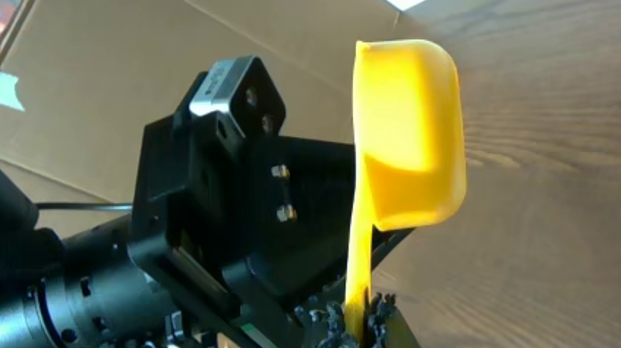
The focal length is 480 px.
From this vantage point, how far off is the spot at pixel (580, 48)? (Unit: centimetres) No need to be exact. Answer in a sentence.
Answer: The spot at pixel (580, 48) has a depth from the camera of 50 cm.
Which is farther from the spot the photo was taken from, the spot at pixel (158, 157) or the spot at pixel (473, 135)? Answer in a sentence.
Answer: Given the spot at pixel (158, 157) and the spot at pixel (473, 135), the farther one from the lens is the spot at pixel (473, 135).
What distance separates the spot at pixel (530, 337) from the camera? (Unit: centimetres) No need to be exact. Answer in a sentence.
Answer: The estimated depth of the spot at pixel (530, 337) from the camera is 40 cm.
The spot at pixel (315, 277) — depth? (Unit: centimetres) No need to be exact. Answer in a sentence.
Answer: The spot at pixel (315, 277) lies at roughly 17 cm from the camera.
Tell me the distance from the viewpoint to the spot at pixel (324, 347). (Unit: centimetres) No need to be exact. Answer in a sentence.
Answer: From where the picture was taken, the spot at pixel (324, 347) is about 8 cm away.
